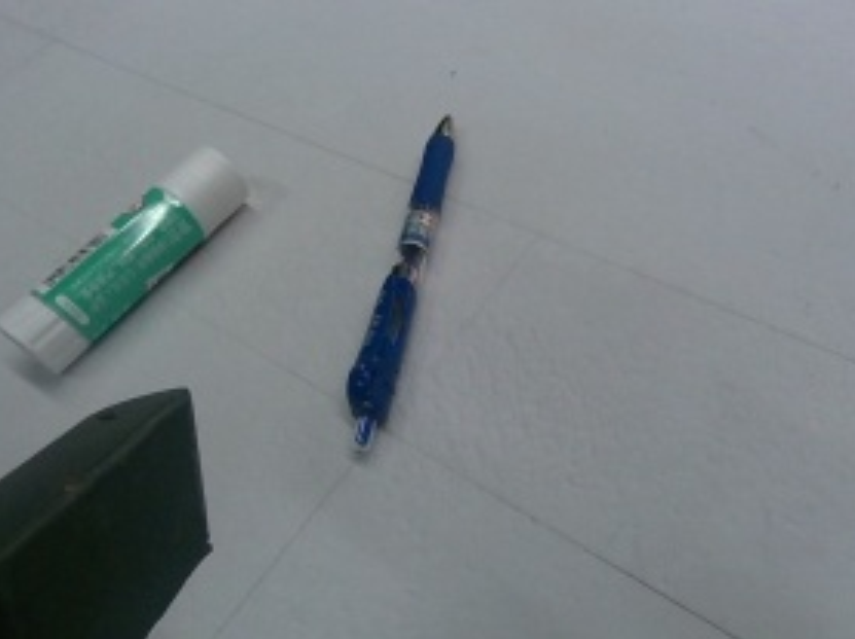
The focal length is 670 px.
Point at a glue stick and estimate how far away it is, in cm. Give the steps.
Location: (60, 316)
Opposite edges: (25, 348), (234, 169)
Span in the image = sqrt((234 - 25)**2 + (348 - 169)**2) = 275 px
True span ~ 9.5 cm
Distance from the camera = focal length * true span / span in the image = 670 * 9.5 / 275 = 23.1 cm
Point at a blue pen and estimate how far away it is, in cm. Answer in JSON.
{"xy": [375, 375], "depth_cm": 20.3}
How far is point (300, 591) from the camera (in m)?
0.184
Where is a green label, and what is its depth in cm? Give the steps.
Location: (125, 260)
Opposite edges: (64, 316), (183, 204)
Span in the image = sqrt((183 - 64)**2 + (316 - 204)**2) = 163 px
True span ~ 5.6 cm
Distance from the camera = focal length * true span / span in the image = 670 * 5.6 / 163 = 23.0 cm
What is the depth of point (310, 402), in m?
0.216
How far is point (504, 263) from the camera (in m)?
0.238
